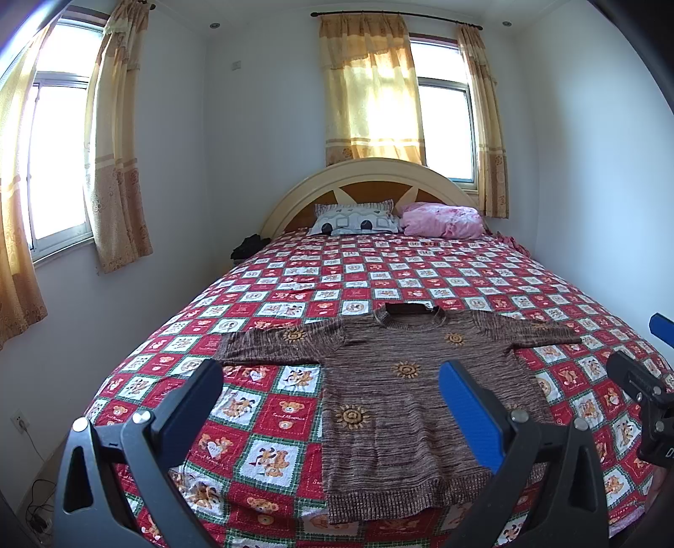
* **the spot at (253, 173) z-depth (metres):** 1.80
* **lens-to-spot at (413, 196) distance (metres):** 1.69
* **the spot at (285, 208) distance from lens (metres):** 1.84
* **the spot at (387, 261) depth value (metres):** 1.05
